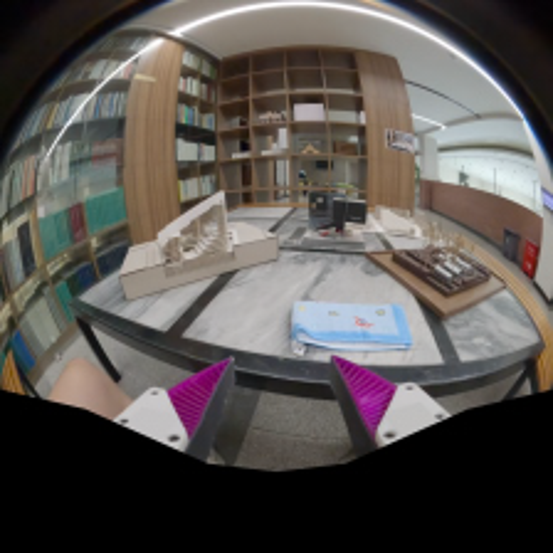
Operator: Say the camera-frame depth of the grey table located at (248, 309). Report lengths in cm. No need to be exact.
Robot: 50
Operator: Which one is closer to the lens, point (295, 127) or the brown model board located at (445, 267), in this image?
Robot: brown model board located at (445, 267)
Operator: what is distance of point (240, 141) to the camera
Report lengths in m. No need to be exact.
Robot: 3.50
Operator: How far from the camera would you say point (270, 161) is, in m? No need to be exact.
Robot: 3.21
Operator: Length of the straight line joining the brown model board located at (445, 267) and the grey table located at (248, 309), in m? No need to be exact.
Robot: 0.66
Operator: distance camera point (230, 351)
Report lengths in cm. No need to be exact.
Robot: 38
